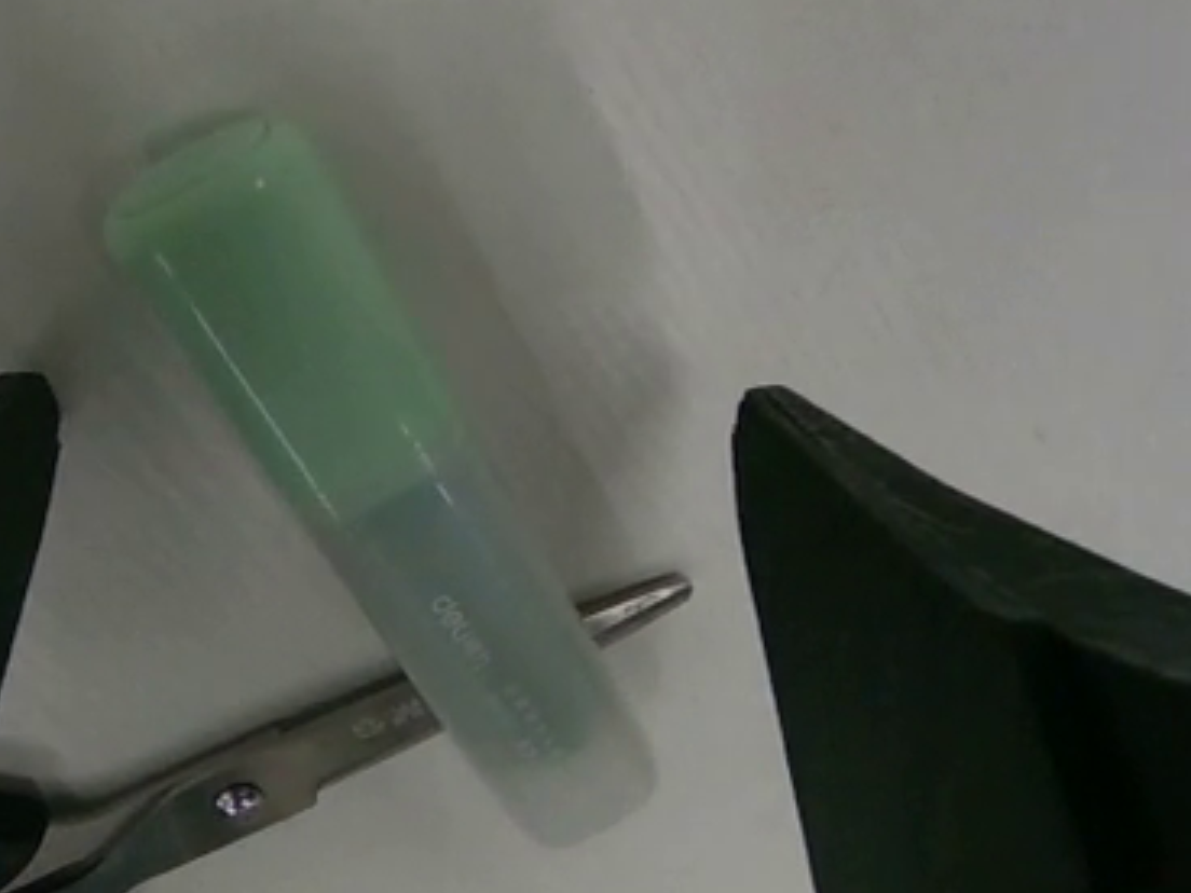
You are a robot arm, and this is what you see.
**Question:** Seen from behind a backlit sign showing this photo, does the green-capped highlighter at (x=241, y=237) appear to the left or right of the black-handled scissors at (x=46, y=868)?
**Answer:** left

**Question:** If the green-capped highlighter at (x=241, y=237) were shoved to the left across the picture, would it head toward the edge or the middle?
**Answer:** the edge

**Question:** Looking at this photo directly, which side of the picture is the black-handled scissors at (x=46, y=868) on, right or left?
**Answer:** left

